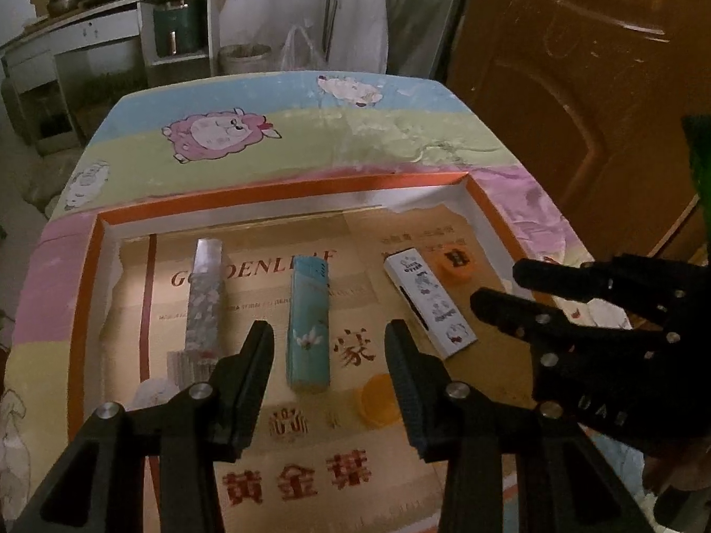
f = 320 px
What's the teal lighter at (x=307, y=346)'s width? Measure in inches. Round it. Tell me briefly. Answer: The teal lighter at (x=307, y=346) has a width of 1in.
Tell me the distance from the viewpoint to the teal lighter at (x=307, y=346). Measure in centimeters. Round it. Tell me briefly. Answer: The teal lighter at (x=307, y=346) appears at a camera distance of 17cm.
